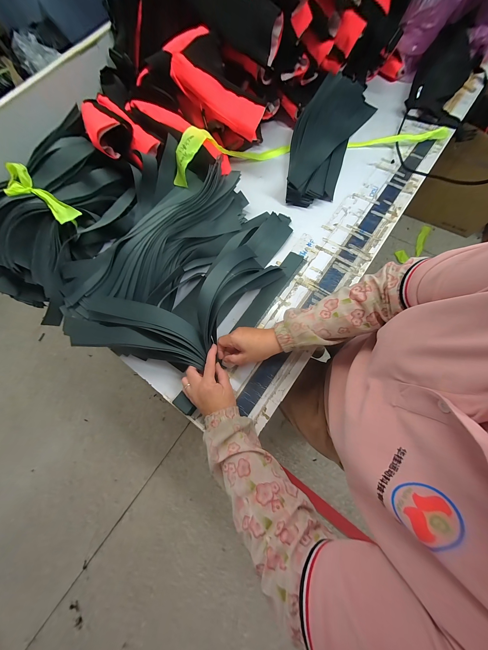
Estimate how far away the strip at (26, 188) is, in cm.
46.5
